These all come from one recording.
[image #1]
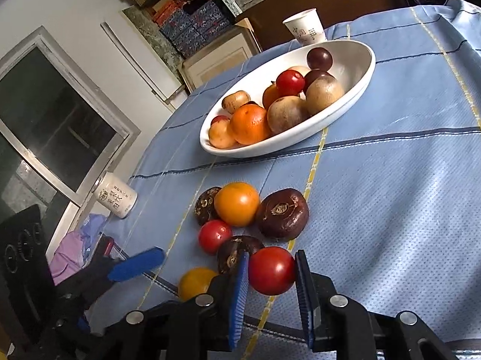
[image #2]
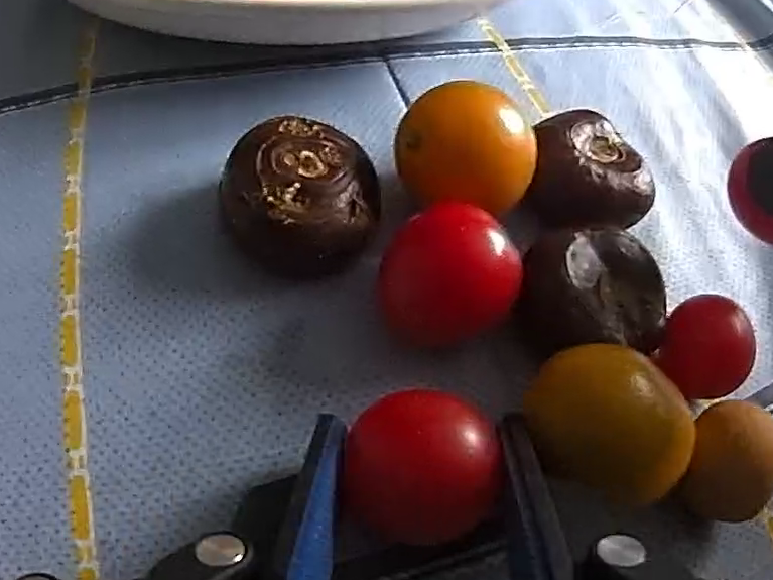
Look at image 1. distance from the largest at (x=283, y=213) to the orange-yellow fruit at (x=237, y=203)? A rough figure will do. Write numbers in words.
Four centimetres.

